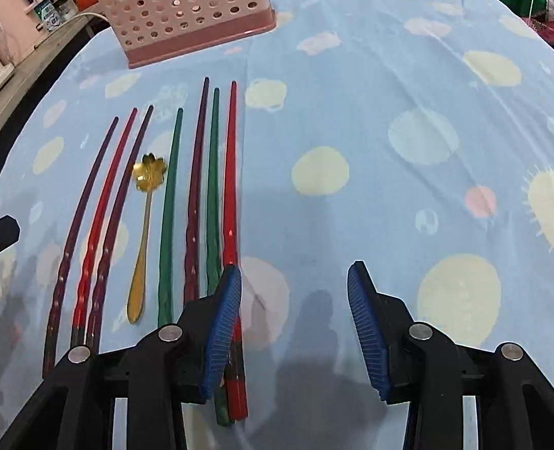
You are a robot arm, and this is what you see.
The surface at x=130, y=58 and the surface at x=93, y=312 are 29 cm apart.
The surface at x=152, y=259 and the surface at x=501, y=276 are 19 cm apart.
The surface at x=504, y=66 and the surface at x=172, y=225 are 29 cm apart.
